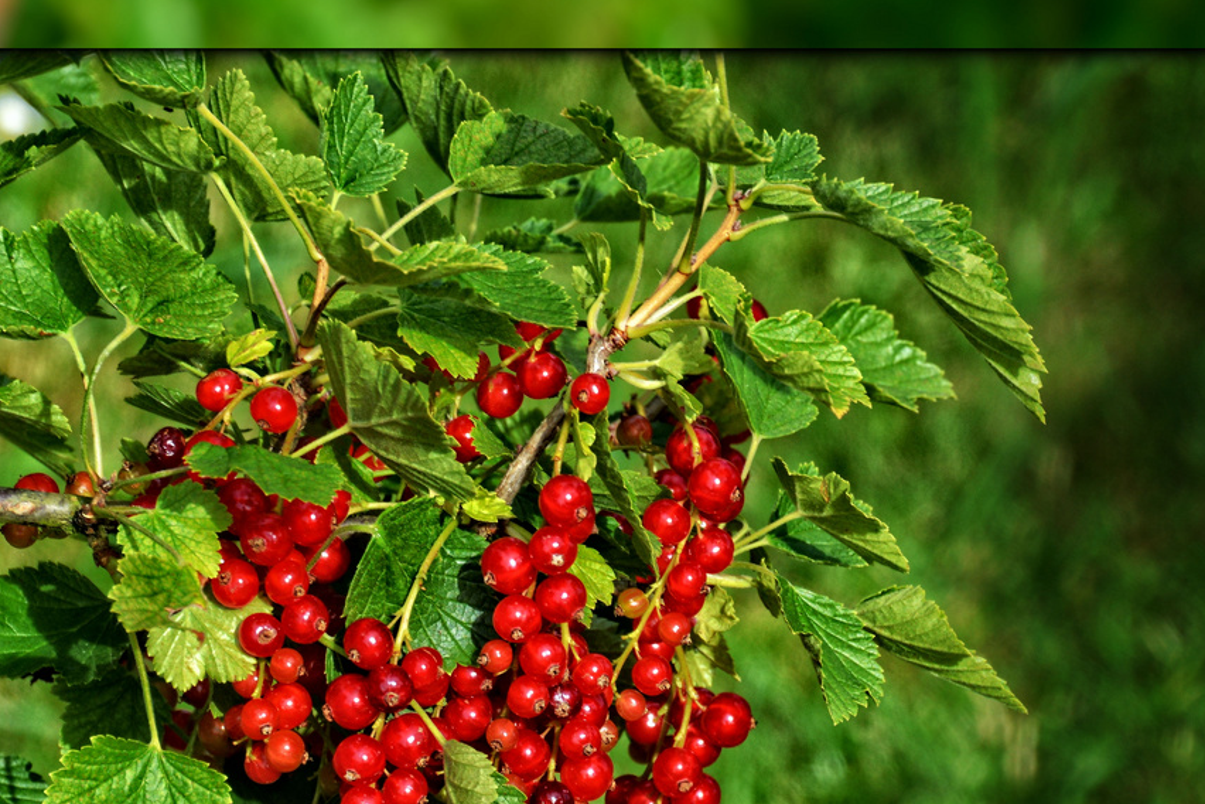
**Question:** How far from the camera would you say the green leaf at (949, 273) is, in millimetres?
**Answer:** 466 mm

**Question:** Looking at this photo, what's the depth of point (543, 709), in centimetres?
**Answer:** 46.7 cm

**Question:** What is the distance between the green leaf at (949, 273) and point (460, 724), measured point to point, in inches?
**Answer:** 5.3 in

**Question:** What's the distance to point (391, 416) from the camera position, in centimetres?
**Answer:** 44.5 cm

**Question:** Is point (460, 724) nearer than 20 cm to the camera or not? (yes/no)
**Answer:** No

